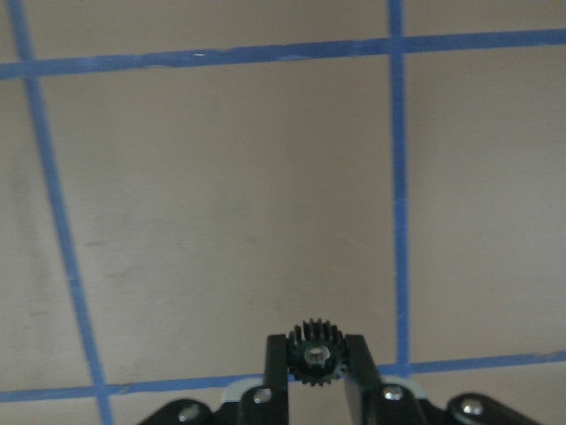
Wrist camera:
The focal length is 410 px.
- Can you tell how far the small black toothed gear near (315, 352) is from the camera?
A) 149 millimeters
B) 74 millimeters
C) 105 millimeters
D) 211 millimeters
- A) 149 millimeters
- Can you tell how far the point at (136, 363) is from the camera?
A) 514 millimeters
B) 318 millimeters
- B) 318 millimeters
- Can you tell how far the point at (229, 104) is from the camera?
A) 73 millimeters
B) 38 millimeters
C) 141 millimeters
D) 273 millimeters
- D) 273 millimeters
- Can you tell how far the point at (531, 151) is from the camera?
A) 692 millimeters
B) 287 millimeters
C) 185 millimeters
D) 446 millimeters
- B) 287 millimeters
- Can you tell how far the point at (498, 40) is from the camera?
A) 46 millimeters
B) 268 millimeters
C) 149 millimeters
D) 83 millimeters
- B) 268 millimeters
